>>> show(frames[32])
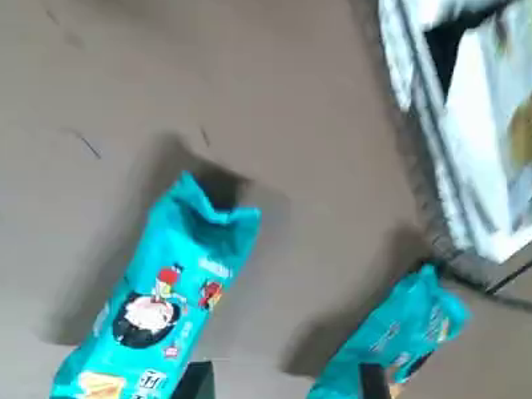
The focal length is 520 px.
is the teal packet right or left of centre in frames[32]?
Left
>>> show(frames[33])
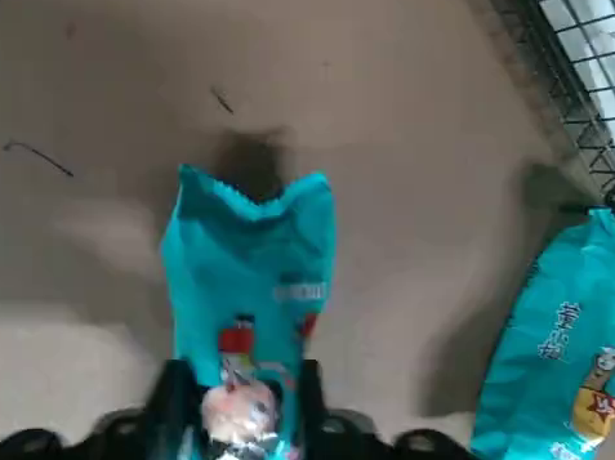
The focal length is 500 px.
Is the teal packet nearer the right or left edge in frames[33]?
Right
